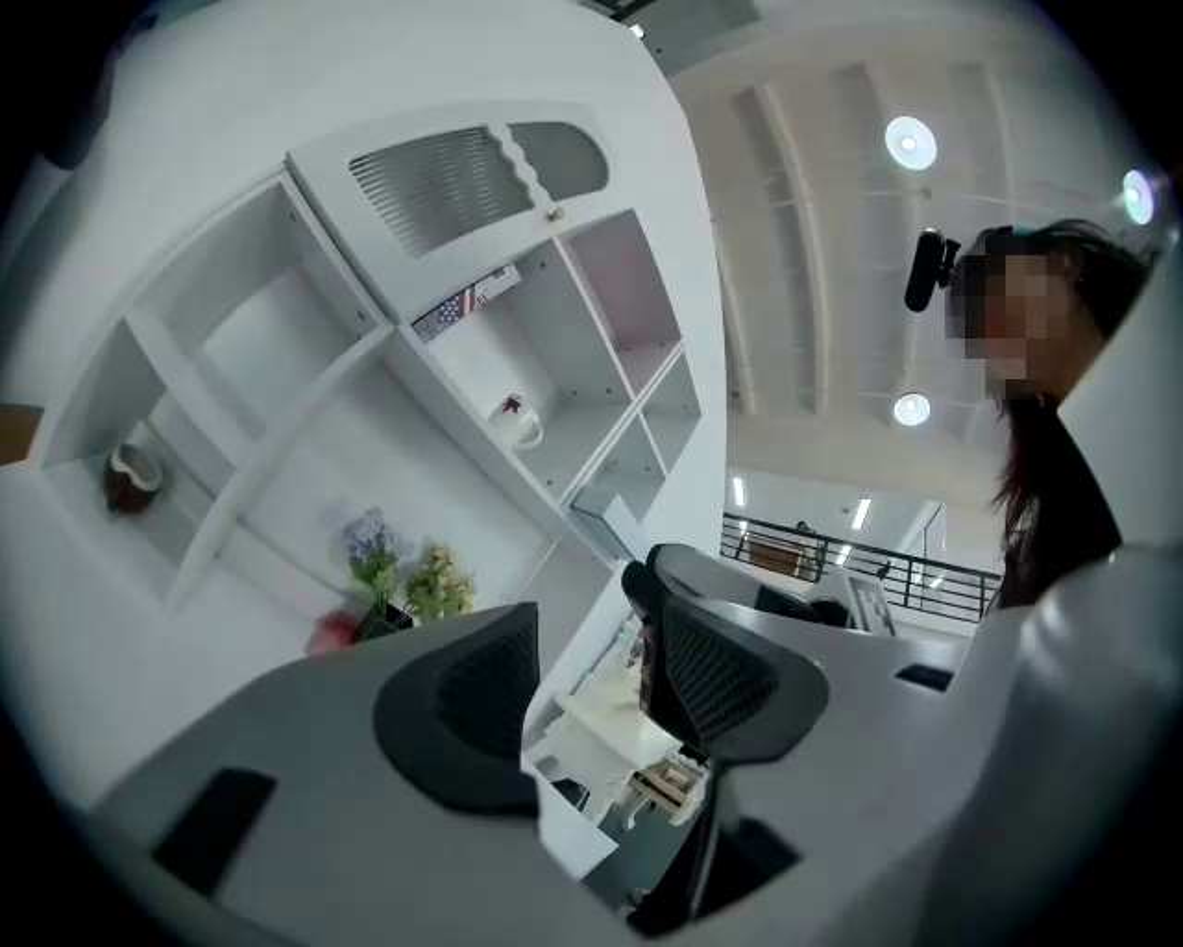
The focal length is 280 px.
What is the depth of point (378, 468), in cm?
50.0
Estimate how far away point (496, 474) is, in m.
0.620
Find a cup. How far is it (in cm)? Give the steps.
Pixel: (514, 422)
Edges: (498, 405), (537, 444)
Apparent size = √((537 − 498)² + (444 − 405)²) = 55 px
Actual size ≈ 10.3 cm
Depth = focal length × actual size ÷ apparent size = 280 × 10.3 ÷ 55 = 52.4 cm
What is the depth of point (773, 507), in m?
6.283
